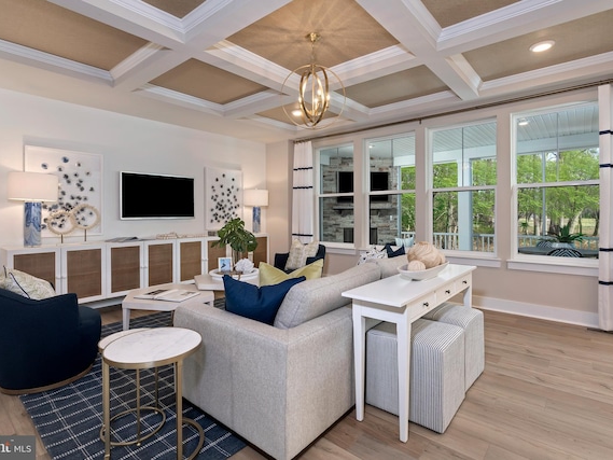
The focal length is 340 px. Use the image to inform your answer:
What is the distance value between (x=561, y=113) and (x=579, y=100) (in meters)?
0.23

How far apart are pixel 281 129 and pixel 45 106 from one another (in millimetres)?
3040

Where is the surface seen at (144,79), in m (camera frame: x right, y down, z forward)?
(-1.57, -1.47, 3.34)

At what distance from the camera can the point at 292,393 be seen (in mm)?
1632

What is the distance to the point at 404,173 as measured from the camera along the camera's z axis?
5.12 m

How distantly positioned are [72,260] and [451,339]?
395 centimetres

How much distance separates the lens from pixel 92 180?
14.3 feet

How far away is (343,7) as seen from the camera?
94.9 inches

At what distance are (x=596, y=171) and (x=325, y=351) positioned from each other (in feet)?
12.4

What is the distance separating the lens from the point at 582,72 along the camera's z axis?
3.37m

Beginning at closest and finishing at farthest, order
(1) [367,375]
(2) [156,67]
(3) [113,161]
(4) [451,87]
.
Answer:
(1) [367,375]
(2) [156,67]
(4) [451,87]
(3) [113,161]

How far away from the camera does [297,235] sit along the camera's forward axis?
6.02m

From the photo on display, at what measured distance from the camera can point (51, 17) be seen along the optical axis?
8.19ft

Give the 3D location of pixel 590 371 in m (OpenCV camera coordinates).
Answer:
(2.20, 1.09, 2.66)

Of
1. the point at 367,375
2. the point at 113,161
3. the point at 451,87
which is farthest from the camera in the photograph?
the point at 113,161

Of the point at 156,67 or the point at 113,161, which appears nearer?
the point at 156,67

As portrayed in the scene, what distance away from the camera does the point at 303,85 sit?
2726mm

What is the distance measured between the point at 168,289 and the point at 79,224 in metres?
1.85

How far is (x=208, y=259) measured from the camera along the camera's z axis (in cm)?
511

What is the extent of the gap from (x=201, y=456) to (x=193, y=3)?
9.23 feet

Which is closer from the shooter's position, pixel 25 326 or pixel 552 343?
pixel 25 326

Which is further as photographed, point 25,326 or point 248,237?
point 248,237

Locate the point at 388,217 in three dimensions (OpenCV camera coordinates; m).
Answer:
(1.28, -0.20, 5.37)
